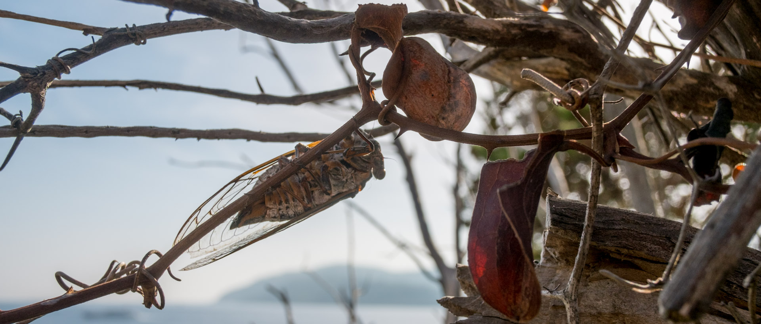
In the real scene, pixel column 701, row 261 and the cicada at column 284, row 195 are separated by 6.3 cm, point to point.
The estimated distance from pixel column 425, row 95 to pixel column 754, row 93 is 8.1 cm.
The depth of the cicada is 9.0 cm.
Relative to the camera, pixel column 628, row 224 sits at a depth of 8.5 cm.
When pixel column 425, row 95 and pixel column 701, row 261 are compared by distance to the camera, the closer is pixel column 701, row 261.
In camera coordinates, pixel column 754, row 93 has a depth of 11.2 cm.
